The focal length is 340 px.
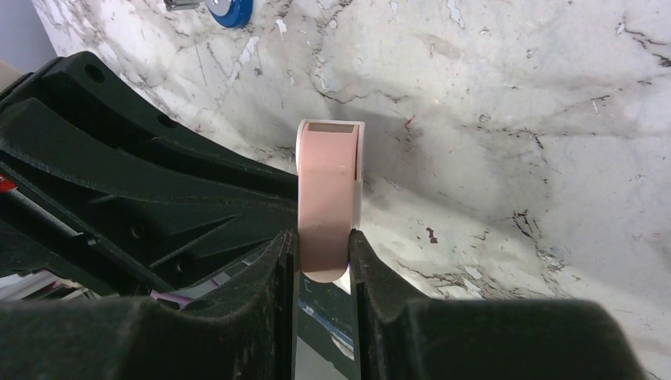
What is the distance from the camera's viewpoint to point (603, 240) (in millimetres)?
122

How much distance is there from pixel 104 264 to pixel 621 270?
0.209 meters

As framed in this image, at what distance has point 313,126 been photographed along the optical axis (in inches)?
5.58

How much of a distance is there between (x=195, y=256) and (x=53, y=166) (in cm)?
7.6

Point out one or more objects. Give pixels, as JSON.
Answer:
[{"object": "blue cap", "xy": [233, 11]}]

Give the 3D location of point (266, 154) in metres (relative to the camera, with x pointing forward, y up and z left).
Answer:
(0.242, 0.026, 0.050)

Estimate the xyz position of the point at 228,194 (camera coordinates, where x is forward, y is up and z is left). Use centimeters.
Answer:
(14.9, -0.1, 4.8)

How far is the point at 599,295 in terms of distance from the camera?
132 mm

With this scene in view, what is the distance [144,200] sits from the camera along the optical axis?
14.7 centimetres

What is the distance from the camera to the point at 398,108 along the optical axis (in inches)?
6.02

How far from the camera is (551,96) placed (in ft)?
0.367

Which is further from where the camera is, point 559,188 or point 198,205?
point 198,205

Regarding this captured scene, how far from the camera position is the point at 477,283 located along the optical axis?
0.555 feet

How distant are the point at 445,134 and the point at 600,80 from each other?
0.180 ft

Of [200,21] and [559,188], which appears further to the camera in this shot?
[200,21]

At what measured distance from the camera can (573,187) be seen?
0.394 feet

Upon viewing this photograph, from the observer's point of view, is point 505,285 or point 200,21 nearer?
point 505,285

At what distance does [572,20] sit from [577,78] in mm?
17
